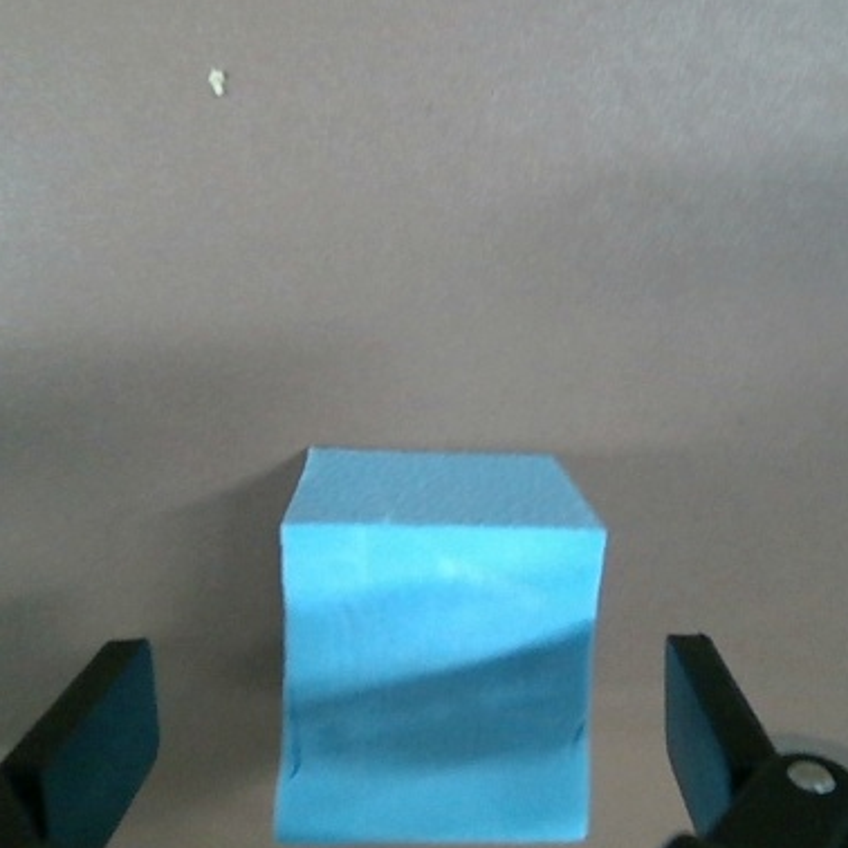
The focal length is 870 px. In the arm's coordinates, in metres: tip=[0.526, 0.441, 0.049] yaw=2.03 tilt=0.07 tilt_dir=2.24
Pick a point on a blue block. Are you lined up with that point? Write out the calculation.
Blue block: at (438, 647)
Spot straight below the gripper: (410, 651)
Error right in the picture: about 0.004 m
Error up in the picture: about 0.007 m
Picture right, in the arm's axes = (cos(yaw), sin(yaw)) = (cos(2.03), sin(2.03)) = (-0.443, 0.896)
Picture up, in the arm's axes = (-sin(yaw), cos(yaw)) = (-0.896, -0.443)
Move = error right * picture right + error up * picture up = 0.004 * (-0.443, 0.896) + 0.007 * (-0.896, -0.443) = (-0.008, 0.000) m
Goal = tip + move = (0.526, 0.441) + (-0.008, 0.000) = (0.518, 0.441) m
Distance to move = sqrt((-0.008)^2 + 0.000^2) = 0.008 m
Lined up (within 0.02 m)? 0.008 < 0.02, so yes
